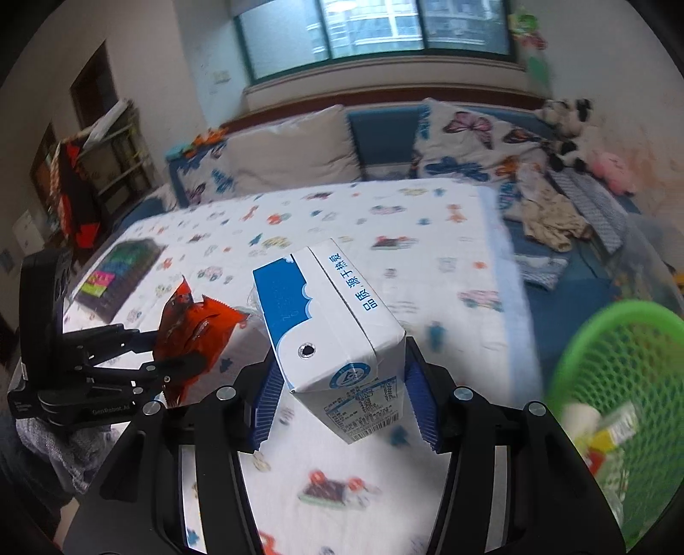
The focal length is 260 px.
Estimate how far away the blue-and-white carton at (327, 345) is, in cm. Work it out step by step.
Physical size ≈ 4.1 cm
Edge pixels: (279, 367), (393, 316)
Size in pixels = √((393 - 279)² + (367 - 316)²) = 125 px
Distance = focal length × physical size / size in pixels = 260 × 4.1 / 125 = 8.5 cm
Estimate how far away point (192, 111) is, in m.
1.205
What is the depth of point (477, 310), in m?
0.235
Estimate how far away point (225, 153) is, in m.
1.119
